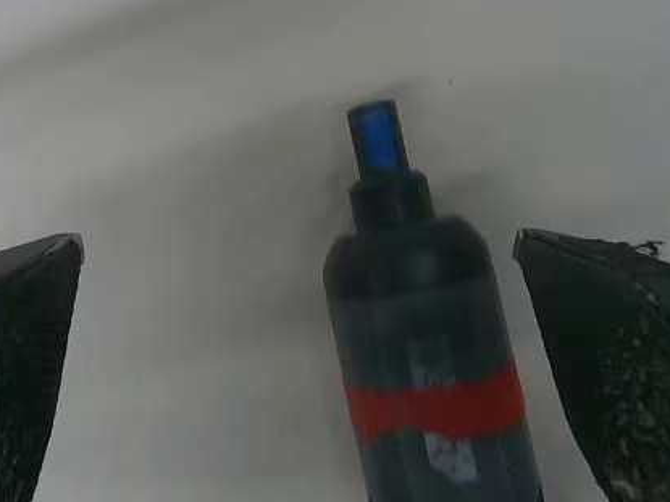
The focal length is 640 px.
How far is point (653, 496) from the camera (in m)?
0.069
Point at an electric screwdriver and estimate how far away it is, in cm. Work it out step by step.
Location: (427, 354)
Endpoints: (340, 365), (506, 330)
Size in the image = √((506 - 340)² + (365 - 330)²) = 170 px
Physical size ≈ 3.5 cm
Distance = focal length × physical size / size in the image = 640 × 3.5 / 170 = 13.2 cm
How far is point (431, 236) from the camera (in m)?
0.129
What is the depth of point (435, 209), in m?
0.152
